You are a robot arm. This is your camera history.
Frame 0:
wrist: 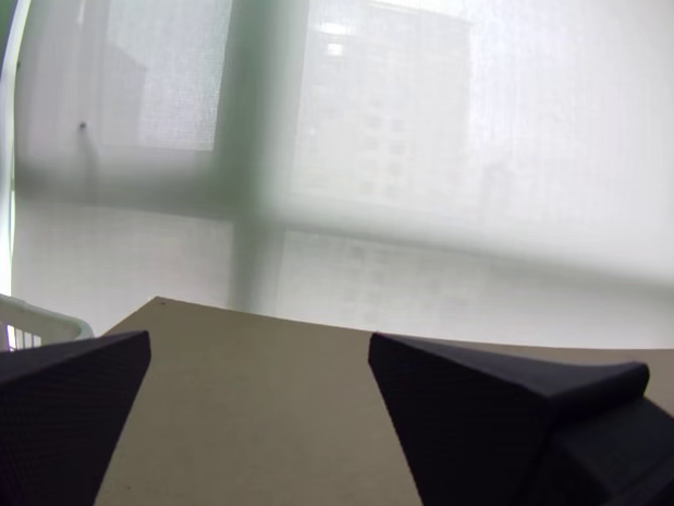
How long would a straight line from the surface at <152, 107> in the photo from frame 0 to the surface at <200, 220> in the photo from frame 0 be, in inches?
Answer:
I'd say 8.4 inches.
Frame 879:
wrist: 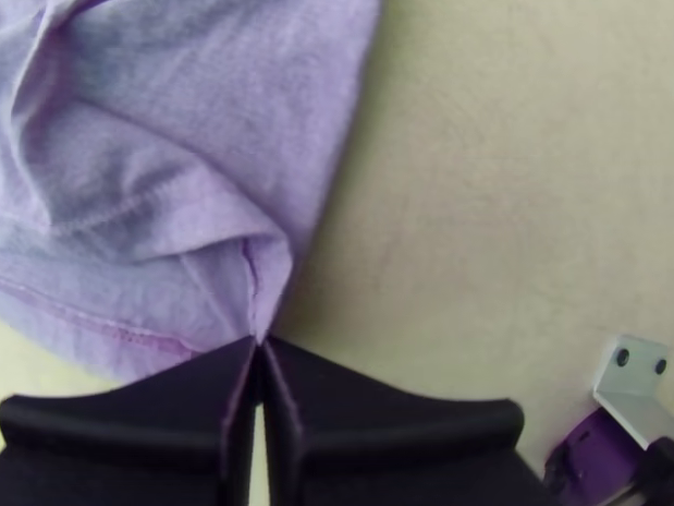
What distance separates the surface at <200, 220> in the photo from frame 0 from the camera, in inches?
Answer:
Somewhere near 23.2 inches.
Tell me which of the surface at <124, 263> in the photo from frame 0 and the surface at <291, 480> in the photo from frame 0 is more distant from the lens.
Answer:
Looks like the surface at <124, 263> in the photo from frame 0.
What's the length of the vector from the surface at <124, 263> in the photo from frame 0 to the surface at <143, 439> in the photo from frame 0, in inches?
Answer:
Estimated: 16.9 inches.
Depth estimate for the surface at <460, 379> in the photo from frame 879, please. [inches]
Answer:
4.9 inches or so.
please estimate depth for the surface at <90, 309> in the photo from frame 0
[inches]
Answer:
The surface at <90, 309> in the photo from frame 0 sits about 23.6 inches away.
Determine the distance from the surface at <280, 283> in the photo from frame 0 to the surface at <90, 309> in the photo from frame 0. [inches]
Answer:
It's about 14.8 inches.
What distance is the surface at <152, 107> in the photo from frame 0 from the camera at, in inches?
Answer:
That's 21.3 inches.
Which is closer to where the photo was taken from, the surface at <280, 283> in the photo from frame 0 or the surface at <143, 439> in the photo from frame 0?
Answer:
The surface at <143, 439> in the photo from frame 0, by the look of it.
